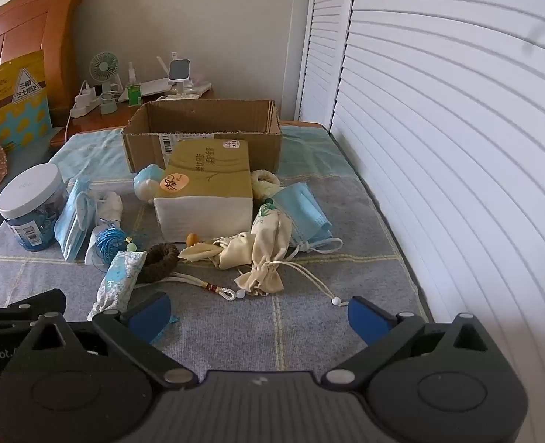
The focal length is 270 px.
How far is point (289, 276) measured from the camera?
10.27 inches

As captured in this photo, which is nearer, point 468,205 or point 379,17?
point 468,205

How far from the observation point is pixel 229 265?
0.831ft

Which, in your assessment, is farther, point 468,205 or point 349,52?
point 349,52

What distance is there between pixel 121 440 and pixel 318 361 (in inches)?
7.55

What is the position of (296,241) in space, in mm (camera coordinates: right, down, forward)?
(24, 20, 270)

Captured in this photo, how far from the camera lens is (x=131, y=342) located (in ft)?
0.21

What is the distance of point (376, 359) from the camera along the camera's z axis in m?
0.06

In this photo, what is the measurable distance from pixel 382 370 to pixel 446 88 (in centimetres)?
27.8

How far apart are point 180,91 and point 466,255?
35.17 inches

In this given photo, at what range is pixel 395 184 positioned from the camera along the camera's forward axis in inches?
13.15

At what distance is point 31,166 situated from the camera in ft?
1.79

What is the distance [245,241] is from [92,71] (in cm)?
83.8

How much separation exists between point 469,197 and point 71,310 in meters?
0.39

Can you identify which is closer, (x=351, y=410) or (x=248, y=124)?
(x=351, y=410)

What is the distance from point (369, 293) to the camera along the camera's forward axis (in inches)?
9.84

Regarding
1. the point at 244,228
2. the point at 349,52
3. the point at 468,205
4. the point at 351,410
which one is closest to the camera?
the point at 351,410

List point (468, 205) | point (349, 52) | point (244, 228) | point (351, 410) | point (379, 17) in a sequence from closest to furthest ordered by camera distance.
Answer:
point (351, 410), point (468, 205), point (244, 228), point (379, 17), point (349, 52)

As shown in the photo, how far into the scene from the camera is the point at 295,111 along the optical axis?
104.9 centimetres

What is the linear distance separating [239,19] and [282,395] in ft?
3.55

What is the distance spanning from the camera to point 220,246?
264 mm

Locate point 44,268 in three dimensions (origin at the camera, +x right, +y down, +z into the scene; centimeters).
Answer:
(-26.1, 5.2, 23.1)

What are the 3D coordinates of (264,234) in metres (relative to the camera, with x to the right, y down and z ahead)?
(-0.006, 0.011, 0.230)
